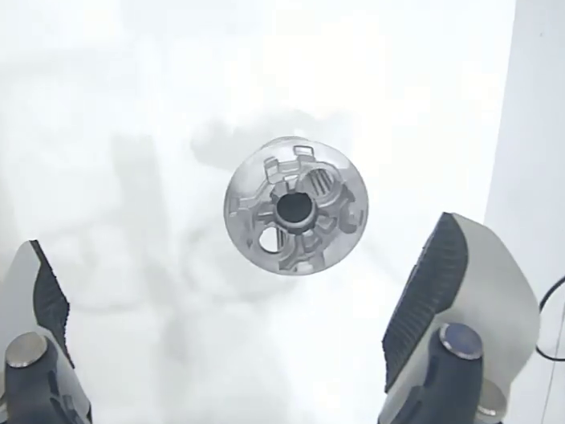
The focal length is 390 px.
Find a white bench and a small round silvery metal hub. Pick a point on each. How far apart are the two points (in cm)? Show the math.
White bench: at (151, 19), depth ≈ 18.5 cm
Small round silvery metal hub: at (295, 216), depth ≈ 15.0 cm
Gap across the image ≈ 11.2 cm
Depth gap = 18.5 - 15.0 = 3.5 cm
Distance = √(gap across the image² + depth gap²) = √(11.2² + 3.5²) = 11.7 cm
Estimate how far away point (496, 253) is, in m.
0.086
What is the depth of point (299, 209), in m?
0.149
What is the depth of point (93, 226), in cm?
22.1
